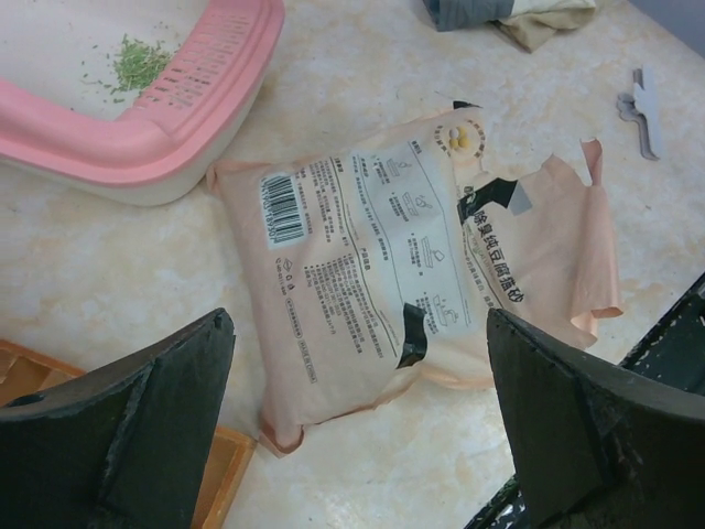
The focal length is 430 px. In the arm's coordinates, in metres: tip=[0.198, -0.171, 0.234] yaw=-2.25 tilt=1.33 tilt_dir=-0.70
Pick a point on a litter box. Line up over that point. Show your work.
Litter box: pixel (133, 148)
Where the gripper would land: (340, 399)
Error right in the picture ≈ -0.159 m
Error up in the picture ≈ 0.166 m
Picture right, in the arm's axes = (cos(yaw), sin(yaw)) = (cos(-2.25), sin(-2.25)) = (-0.628, -0.778)
Picture up, in the arm's axes = (-sin(yaw), cos(yaw)) = (0.778, -0.628)
Move = error right × picture right + error up × picture up = -0.159 × (-0.628, -0.778) + 0.166 × (0.778, -0.628) = (0.229, 0.019) m
Target = tip + move = (0.198, -0.171) + (0.229, 0.019) = (0.427, -0.152) m
Length of the move = √(0.229² + 0.019²) = 0.230 m
Lined up already (within 0.02 m)? 0.230 ≥ 0.02, so no
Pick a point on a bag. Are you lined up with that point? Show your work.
Bag: pixel (380, 245)
Where the gripper would land: (340, 399)
Error right in the picture ≈ 0.028 m
Error up in the picture ≈ 0.112 m
Picture right, in the arm's axes = (cos(yaw), sin(yaw)) = (cos(-2.25), sin(-2.25)) = (-0.628, -0.778)
Picture up, in the arm's axes = (-sin(yaw), cos(yaw)) = (0.778, -0.628)
Move = error right × picture right + error up × picture up = 0.028 × (-0.628, -0.778) + 0.112 × (0.778, -0.628) = (0.070, -0.092) m
Target = tip + move = (0.198, -0.171) + (0.070, -0.092) = (0.268, -0.263) m
Length of the move = √(0.070² + (-0.092)²) = 0.116 m
Lined up (within 0.02 m)? 0.116 ≥ 0.02, so no
